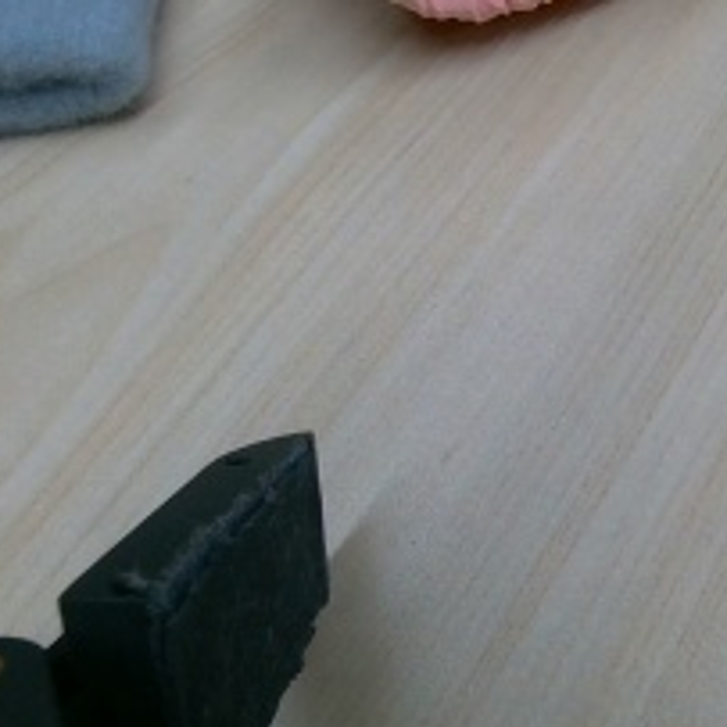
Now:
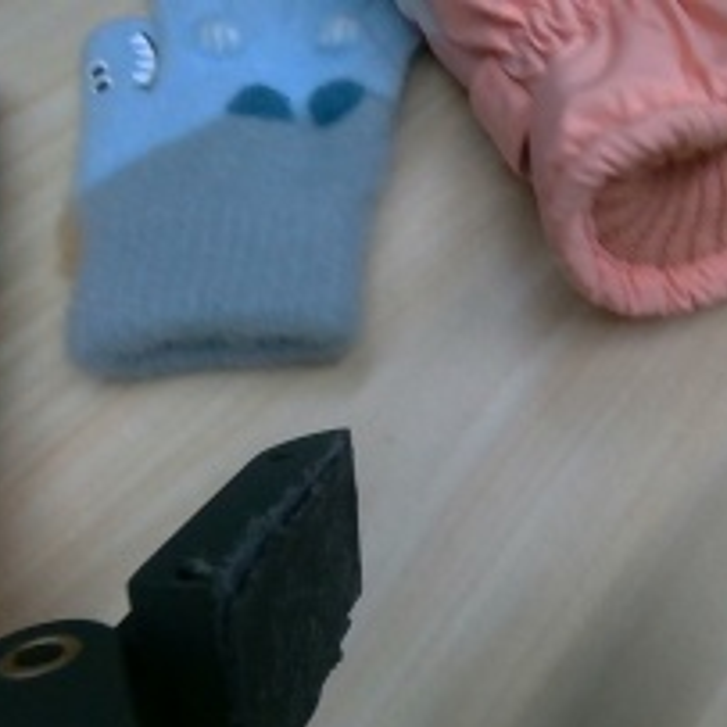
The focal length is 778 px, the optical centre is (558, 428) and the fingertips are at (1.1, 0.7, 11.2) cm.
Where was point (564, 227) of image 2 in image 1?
out of view
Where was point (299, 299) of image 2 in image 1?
[62, 22]
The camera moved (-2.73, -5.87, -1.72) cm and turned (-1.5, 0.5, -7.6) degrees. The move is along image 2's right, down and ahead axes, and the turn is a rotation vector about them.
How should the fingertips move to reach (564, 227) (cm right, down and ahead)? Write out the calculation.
In image 1: out of view, so can't triangulate
Depth ≈ 13.9 cm
Right of the camera = (x − centre x) × depth ÷ focal length = (564 − 558) × 13.9 ÷ 778 = 0.1 cm
Down from the camera = (y − centre y) × depth ÷ focal length = (227 − 428) × 13.9 ÷ 778 = -3.6 cm
Offset = (right, down, depth) − fingertips = (0.1, -3.6, 13.9) − (1.1, 0.7, 11.2) = (-1.0, -4.3, 2.7) cm
Would the fingertips close on that exact spot? no
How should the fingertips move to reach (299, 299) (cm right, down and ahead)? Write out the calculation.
In image 1: (62, 22)
Lens distortion: small
Corrected for the turn = (62, 22) rotated by (1.5, -0.5, 7.6) degrees = (105, -71)
Parallax in y = -71 − 299 = -370 px
Pixels from centre = -71 − 428 = -499 px
Depth = (focal length × move down − pixels from centre × move ahead) ÷ parallax = (778 × (-5.87) − (-499) × (-1.72)) ÷ (-370) = (-4566.86 − 858.28) ÷ (-370) = -5425.14 ÷ (-370) = 14.7 cm
Right of the camera = (x − centre x) × depth ÷ focal length = (299 − 558) × 14.7 ÷ 778 = -4.9 cm
Down from the camera = (y − centre y) × depth ÷ focal length = (299 − 428) × 14.7 ÷ 778 = -2.4 cm
Offset = (right, down, depth) − fingertips = (-4.9, -2.4, 14.7) − (1.1, 0.7, 11.2) = (-6.0, -3.1, 3.5) cm
Would the fingertips close on that exact spot? no
